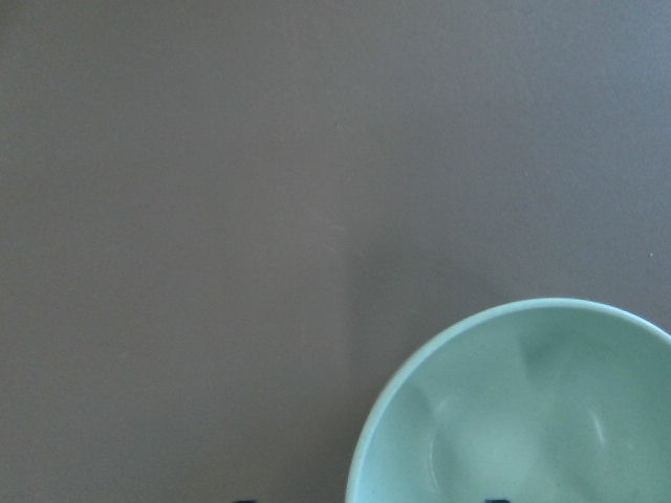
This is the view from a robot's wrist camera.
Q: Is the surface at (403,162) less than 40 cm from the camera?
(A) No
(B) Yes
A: (B)
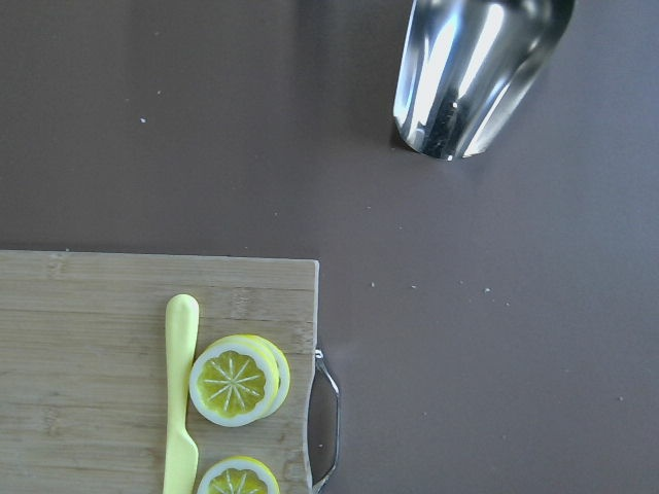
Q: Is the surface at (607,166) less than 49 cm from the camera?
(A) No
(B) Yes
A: (B)
